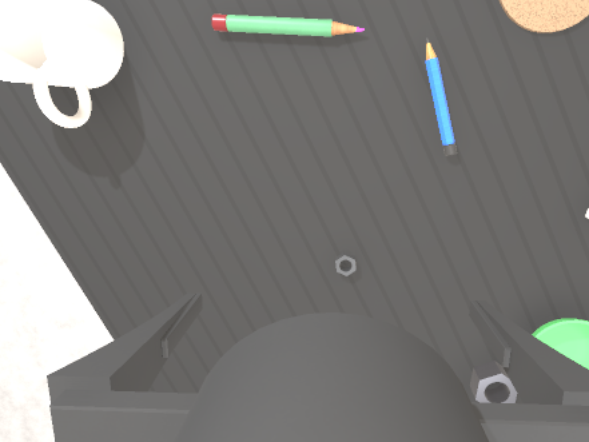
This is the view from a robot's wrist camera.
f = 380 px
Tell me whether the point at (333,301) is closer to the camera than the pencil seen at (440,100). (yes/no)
No
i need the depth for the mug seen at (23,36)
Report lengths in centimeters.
34.6
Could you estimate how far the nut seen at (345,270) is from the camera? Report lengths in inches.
14.9
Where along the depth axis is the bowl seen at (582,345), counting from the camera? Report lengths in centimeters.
36.2
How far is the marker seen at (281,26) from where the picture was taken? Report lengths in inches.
12.5
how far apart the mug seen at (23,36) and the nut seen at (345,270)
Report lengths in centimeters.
36.1
